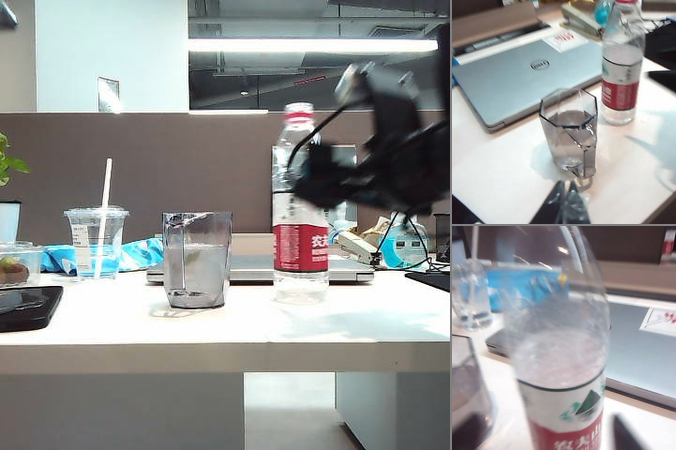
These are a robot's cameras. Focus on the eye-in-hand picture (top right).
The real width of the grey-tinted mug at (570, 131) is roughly 7 cm.
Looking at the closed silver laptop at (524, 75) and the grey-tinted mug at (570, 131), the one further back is the closed silver laptop.
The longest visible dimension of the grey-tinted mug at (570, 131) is 12 cm.
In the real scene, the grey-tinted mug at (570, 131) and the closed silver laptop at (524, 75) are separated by 27 cm, point to point.
